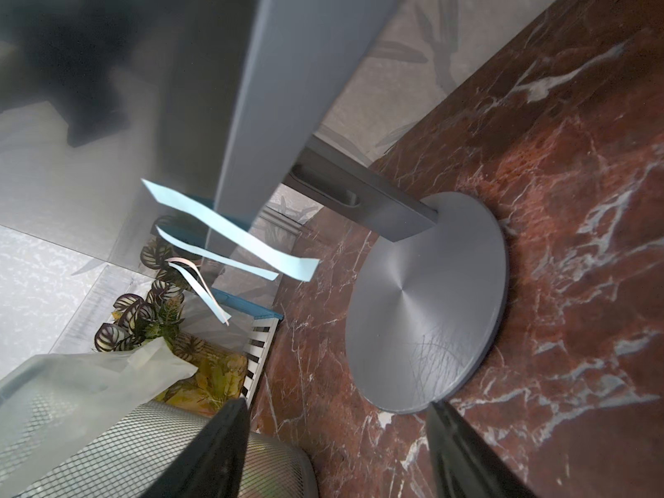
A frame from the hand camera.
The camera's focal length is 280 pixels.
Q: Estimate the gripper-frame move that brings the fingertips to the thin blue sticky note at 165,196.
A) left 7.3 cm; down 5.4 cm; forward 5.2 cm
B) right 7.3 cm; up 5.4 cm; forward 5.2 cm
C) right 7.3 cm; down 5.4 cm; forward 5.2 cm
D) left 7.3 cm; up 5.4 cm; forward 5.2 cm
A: D) left 7.3 cm; up 5.4 cm; forward 5.2 cm
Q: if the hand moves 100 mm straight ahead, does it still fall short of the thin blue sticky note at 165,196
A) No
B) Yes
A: A) No
